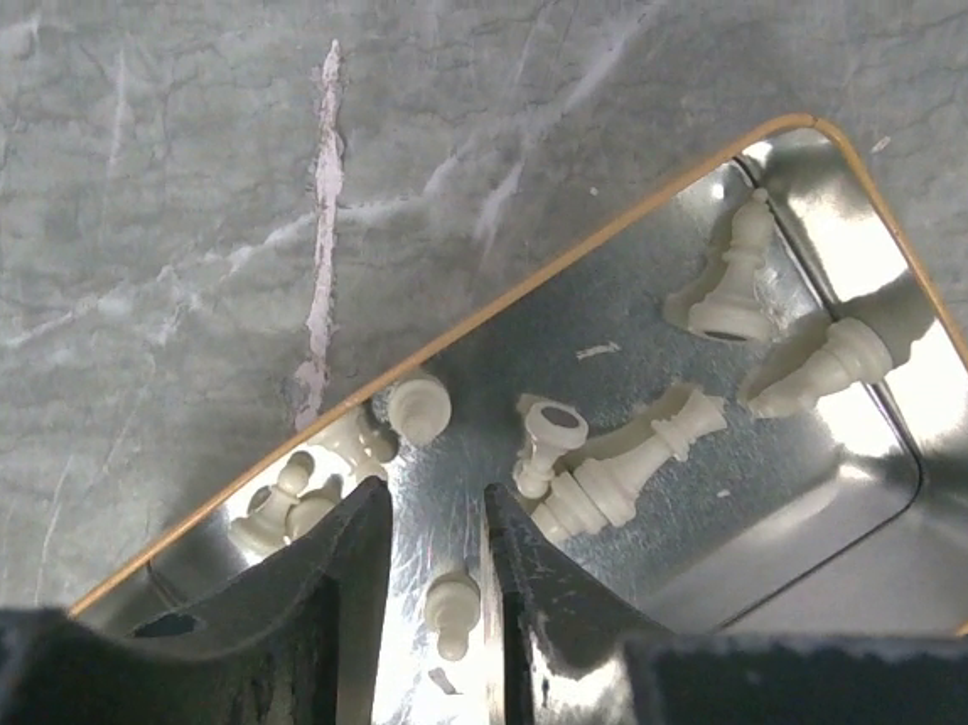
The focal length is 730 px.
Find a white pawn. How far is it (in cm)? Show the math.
Pixel: (852, 361)
Endpoints: (788, 416), (876, 334)
Size in the image = sqrt((876 - 788)^2 + (416 - 334)^2) = 120 px
Physical size: about 2.8 cm
Depth = focal length * physical size / size in the image = 730 * 2.8 / 120 = 17.0 cm
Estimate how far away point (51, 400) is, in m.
0.192
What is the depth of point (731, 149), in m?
0.159
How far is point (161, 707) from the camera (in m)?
0.045
